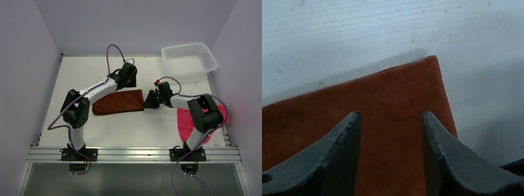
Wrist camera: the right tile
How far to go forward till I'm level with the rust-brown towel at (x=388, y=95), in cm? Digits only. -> 6.3
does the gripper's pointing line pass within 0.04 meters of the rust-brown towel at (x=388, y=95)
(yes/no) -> no
